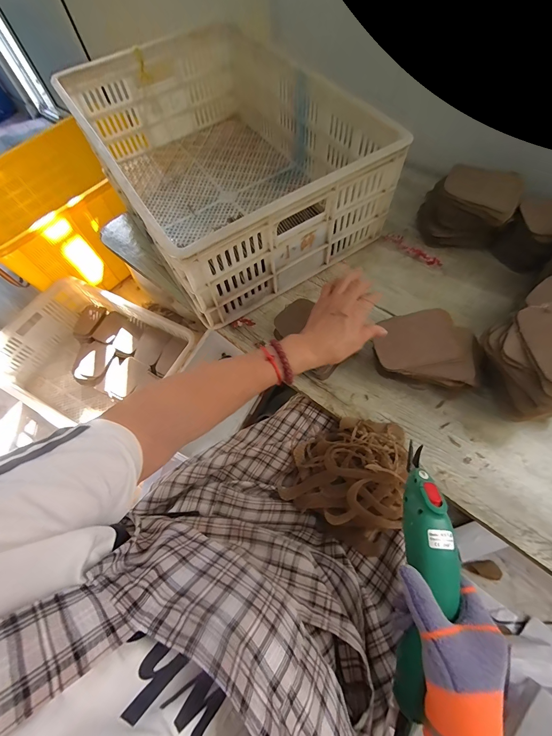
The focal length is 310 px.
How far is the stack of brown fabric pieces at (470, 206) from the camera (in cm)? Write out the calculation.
Opposite edges: (420, 206), (518, 206)
True size ~ 18.3 cm
Apparent size = 518 - 420 = 98 px
Distance = focal length * true size / apparent size = 310 * 18.3 / 98 = 57.9 cm
